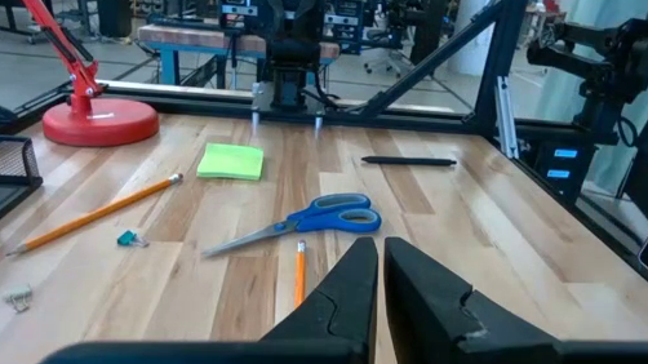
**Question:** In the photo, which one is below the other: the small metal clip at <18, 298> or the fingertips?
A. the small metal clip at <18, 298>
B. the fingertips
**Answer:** A

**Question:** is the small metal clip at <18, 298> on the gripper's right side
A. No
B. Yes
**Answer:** A

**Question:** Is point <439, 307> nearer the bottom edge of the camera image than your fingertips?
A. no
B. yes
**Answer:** B

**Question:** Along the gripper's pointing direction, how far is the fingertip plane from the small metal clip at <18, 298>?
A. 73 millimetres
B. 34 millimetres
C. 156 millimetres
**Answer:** C

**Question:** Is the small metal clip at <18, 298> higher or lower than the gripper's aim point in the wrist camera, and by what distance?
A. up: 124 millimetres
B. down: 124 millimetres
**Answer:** B

